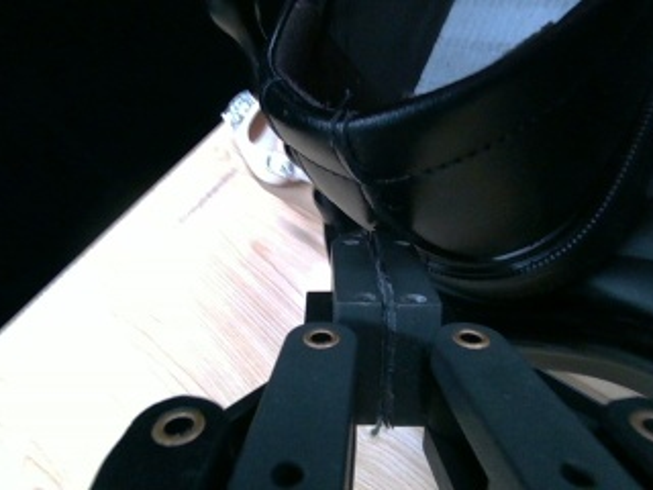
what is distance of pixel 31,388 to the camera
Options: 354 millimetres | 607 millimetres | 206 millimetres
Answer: 354 millimetres
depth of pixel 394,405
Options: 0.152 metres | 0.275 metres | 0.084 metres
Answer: 0.084 metres
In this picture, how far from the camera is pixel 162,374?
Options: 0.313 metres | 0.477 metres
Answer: 0.313 metres
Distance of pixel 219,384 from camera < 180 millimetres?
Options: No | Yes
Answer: No
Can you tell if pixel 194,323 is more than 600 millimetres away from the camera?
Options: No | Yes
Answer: No
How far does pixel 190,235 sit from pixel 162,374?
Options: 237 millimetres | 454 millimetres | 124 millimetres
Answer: 124 millimetres
